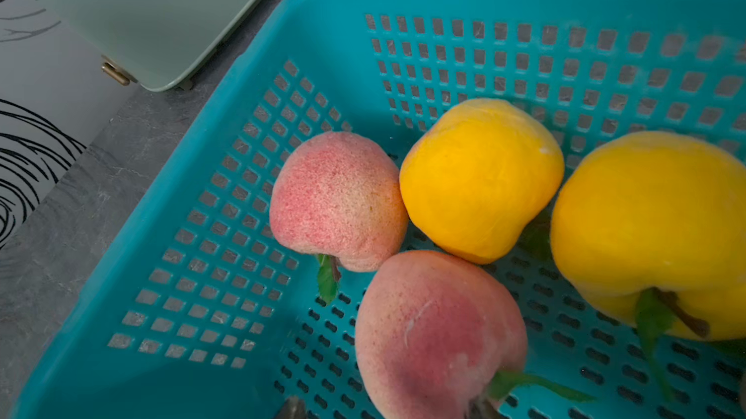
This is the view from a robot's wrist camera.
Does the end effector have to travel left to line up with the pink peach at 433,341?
Nope
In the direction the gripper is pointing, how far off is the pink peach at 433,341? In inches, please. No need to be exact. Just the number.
1
